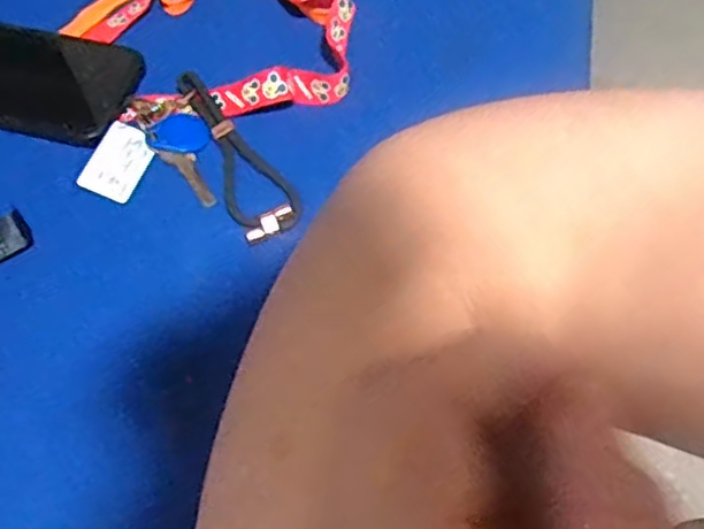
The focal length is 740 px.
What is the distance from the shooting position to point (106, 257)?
414mm

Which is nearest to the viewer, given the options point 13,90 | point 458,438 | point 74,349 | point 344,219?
point 458,438

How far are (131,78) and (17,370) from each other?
0.654 ft

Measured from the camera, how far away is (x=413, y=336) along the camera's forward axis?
20.5 centimetres

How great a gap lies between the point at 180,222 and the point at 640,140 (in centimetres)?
29.7

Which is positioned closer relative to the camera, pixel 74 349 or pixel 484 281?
pixel 484 281

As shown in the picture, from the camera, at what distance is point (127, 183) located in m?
0.435

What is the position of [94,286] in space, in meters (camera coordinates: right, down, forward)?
(-0.141, 0.012, 0.405)

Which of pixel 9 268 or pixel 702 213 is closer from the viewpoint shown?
pixel 702 213

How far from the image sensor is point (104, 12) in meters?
0.499

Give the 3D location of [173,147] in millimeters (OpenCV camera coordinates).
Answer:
(-108, -71, 447)

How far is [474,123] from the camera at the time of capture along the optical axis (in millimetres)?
208

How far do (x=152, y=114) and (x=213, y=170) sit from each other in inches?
2.19

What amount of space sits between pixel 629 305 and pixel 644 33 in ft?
4.825

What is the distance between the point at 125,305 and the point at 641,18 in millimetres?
1378

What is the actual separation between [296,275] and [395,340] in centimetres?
4.2

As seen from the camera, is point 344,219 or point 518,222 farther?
point 344,219

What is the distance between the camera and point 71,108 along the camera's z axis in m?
0.459

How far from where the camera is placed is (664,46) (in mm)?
1472

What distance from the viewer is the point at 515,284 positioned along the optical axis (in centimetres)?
19.4

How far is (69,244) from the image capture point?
41.7 cm

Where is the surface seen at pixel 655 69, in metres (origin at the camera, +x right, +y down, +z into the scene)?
(0.595, -0.383, 1.451)

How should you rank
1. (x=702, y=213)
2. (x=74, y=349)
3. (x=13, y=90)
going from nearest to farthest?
1. (x=702, y=213)
2. (x=74, y=349)
3. (x=13, y=90)
